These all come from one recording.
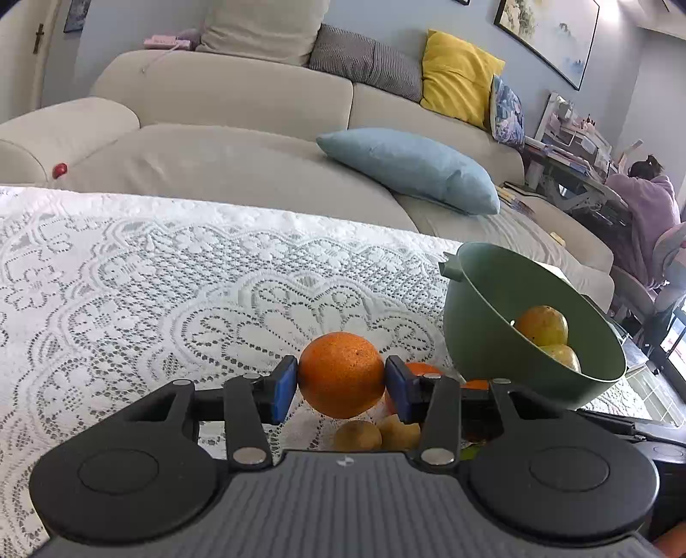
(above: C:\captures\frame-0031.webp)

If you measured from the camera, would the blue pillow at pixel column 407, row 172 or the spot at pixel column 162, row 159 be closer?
Should be the spot at pixel column 162, row 159.
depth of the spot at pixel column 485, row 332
It's 0.204 m away.
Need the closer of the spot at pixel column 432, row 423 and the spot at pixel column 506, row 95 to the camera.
Pretty sure it's the spot at pixel column 432, row 423.
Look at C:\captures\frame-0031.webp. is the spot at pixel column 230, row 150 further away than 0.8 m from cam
No
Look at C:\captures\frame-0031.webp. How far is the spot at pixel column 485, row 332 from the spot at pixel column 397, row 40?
Best guess: 1.426 m.
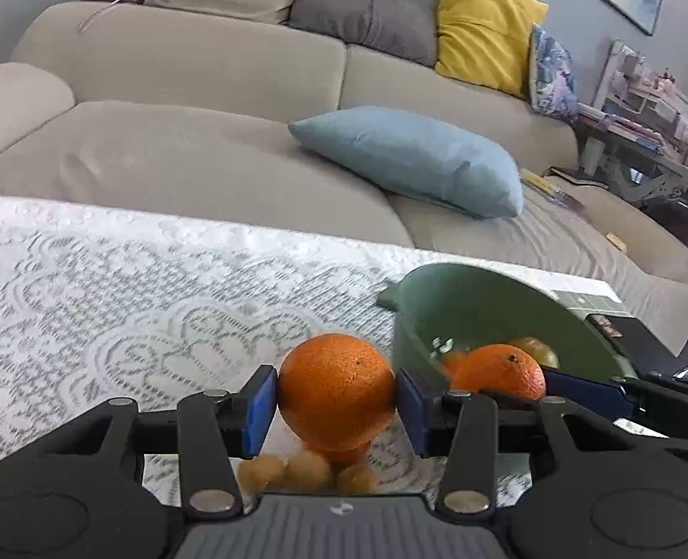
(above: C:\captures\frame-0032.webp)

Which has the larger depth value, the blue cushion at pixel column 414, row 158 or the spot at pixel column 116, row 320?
The blue cushion at pixel column 414, row 158 is further away.
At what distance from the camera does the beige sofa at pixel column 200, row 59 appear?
About 1.030 m.
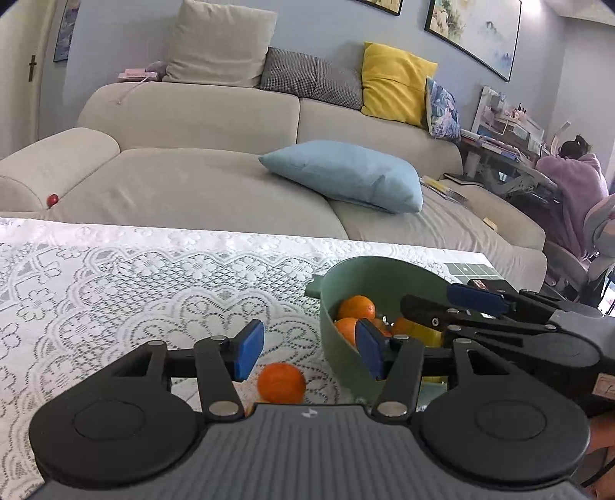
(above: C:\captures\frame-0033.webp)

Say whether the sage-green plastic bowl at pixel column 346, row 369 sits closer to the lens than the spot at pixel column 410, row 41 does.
Yes
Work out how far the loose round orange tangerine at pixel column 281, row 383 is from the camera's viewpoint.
It's 0.229 m away.
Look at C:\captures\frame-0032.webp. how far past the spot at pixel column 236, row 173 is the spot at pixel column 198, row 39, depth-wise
Approximately 0.373 m.
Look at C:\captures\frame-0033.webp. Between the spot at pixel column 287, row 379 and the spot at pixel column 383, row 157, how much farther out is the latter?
Around 0.569 m deeper.
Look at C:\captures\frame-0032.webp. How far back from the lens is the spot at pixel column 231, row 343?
0.332 m from the camera.
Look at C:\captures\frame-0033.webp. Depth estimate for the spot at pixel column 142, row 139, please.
The depth is 0.959 m.
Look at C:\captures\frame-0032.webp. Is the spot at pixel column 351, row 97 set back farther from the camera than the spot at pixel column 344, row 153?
Yes
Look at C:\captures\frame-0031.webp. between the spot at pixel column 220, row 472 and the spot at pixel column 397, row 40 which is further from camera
The spot at pixel column 397, row 40 is further away.
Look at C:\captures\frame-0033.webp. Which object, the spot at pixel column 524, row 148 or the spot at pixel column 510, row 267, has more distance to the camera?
The spot at pixel column 524, row 148 lies farther out.
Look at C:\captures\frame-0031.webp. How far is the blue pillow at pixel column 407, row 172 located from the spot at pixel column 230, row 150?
Roughly 0.392 m in a straight line.
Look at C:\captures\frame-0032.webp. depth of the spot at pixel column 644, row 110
The spot at pixel column 644, row 110 sits about 1.467 m away.
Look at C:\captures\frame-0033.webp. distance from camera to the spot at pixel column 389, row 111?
About 1.236 m.
